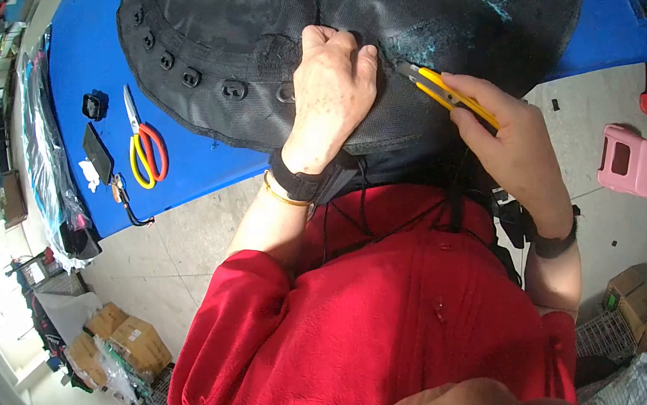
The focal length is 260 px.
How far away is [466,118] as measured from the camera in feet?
0.696

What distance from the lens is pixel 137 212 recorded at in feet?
1.506

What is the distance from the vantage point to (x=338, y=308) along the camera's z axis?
193 millimetres

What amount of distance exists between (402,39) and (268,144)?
211 mm

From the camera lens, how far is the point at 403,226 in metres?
0.348

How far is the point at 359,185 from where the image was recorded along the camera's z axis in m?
0.387

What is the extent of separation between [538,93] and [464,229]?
0.890m

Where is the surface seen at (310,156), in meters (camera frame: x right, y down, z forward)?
(-0.012, -0.044, 0.250)

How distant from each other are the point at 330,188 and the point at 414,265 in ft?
0.463

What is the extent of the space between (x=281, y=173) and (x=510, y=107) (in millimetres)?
228

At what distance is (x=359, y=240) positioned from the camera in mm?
362

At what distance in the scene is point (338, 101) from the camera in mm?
226

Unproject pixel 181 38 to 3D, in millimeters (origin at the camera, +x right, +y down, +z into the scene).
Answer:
(-228, -257, 312)

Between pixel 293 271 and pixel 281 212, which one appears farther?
pixel 293 271

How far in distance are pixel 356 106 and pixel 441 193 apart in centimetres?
20.6

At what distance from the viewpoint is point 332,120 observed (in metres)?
0.232

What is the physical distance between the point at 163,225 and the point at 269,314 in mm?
1587

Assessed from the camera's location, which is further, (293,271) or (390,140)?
(293,271)

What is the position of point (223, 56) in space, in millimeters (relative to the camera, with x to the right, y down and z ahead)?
(-134, -191, 291)

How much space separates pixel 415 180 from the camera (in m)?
0.373
